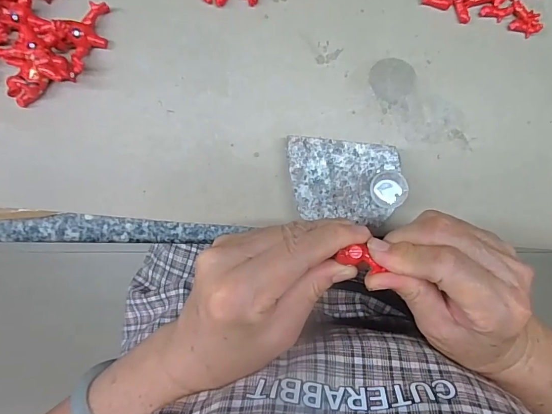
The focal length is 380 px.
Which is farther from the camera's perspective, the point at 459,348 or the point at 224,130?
the point at 224,130

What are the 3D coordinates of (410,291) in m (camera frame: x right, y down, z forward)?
(0.073, 0.046, 0.200)

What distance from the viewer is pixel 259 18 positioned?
0.293 metres

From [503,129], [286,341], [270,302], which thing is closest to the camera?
[270,302]

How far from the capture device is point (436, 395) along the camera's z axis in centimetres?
20.2

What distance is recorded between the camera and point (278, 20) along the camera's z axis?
29.3cm

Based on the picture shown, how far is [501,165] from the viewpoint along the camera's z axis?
28.7 cm

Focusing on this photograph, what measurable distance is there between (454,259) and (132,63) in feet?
0.850

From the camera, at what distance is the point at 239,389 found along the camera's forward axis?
20.9 centimetres

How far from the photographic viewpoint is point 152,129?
29.3cm

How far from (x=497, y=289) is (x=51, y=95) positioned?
32.3 cm

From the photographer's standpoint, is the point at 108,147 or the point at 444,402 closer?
the point at 444,402

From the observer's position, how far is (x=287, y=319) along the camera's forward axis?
8.13 inches

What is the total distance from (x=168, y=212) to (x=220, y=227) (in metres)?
0.040

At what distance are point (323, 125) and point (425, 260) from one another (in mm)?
145

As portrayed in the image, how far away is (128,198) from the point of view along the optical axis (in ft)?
0.974

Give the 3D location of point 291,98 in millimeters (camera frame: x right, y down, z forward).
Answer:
(14, -82, 294)

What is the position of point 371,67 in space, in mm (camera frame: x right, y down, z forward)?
(74, -106, 289)

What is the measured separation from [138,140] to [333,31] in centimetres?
16.5

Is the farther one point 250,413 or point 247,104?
point 247,104

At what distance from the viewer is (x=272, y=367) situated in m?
0.222

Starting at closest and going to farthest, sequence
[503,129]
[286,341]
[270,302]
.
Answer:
[270,302]
[286,341]
[503,129]

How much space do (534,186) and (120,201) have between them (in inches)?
12.59
